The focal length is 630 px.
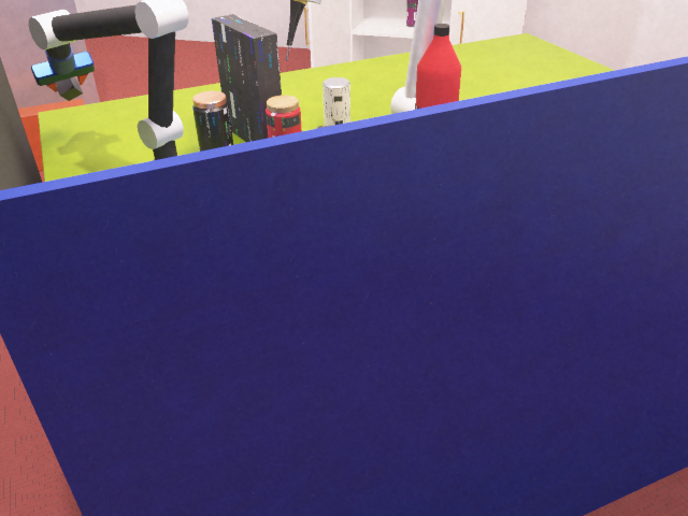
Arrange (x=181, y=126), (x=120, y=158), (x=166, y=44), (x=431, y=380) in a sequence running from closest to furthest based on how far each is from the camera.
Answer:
(x=431, y=380), (x=166, y=44), (x=181, y=126), (x=120, y=158)

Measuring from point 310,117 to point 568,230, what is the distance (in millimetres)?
896

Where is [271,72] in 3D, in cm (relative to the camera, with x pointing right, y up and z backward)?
(-15.7, 40.1, -136.8)

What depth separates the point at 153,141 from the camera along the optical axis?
1.299m

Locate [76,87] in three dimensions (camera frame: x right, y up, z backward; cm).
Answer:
(-62.7, 40.0, -148.3)

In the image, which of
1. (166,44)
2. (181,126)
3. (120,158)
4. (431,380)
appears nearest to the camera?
(431,380)

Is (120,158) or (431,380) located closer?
(431,380)

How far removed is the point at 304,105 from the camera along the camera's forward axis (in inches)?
67.10

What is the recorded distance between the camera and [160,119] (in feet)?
4.194

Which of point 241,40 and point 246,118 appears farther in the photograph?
point 246,118

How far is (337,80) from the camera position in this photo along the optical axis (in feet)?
4.968

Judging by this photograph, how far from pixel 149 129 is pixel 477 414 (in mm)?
842

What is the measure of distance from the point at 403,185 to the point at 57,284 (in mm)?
391

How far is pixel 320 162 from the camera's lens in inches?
26.89

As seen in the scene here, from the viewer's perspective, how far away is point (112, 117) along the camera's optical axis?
1.664 metres

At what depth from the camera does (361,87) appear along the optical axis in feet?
5.927

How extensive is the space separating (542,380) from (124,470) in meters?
0.694

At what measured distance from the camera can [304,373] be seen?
85.0 cm

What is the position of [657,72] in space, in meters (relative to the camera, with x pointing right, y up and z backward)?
(0.404, 0.239, -0.814)

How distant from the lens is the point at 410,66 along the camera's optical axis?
137.4cm

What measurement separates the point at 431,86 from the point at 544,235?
46.9 centimetres

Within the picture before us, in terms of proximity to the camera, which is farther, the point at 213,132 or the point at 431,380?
the point at 213,132

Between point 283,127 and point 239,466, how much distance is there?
73.7 cm
